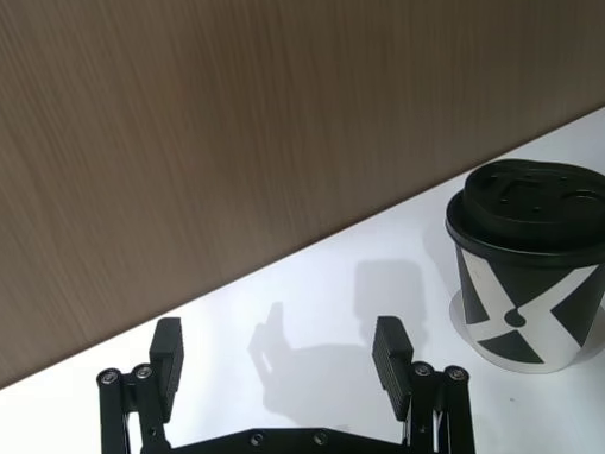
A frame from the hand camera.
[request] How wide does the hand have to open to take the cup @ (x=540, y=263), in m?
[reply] The estimated width of the cup @ (x=540, y=263) is 0.087 m.
